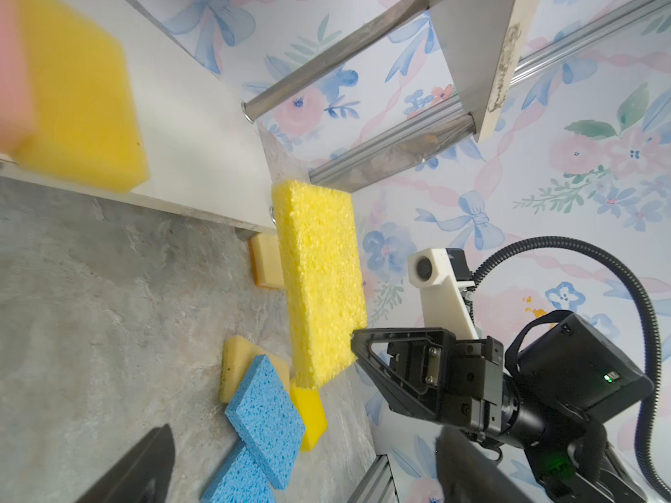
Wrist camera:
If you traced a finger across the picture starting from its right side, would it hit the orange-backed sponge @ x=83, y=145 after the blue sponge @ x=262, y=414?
yes
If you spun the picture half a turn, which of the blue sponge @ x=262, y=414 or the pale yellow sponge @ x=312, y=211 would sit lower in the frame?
the pale yellow sponge
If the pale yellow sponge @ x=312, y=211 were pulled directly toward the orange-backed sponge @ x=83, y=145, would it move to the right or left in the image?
left
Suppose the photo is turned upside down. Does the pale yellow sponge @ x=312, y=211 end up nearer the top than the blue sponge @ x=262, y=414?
no
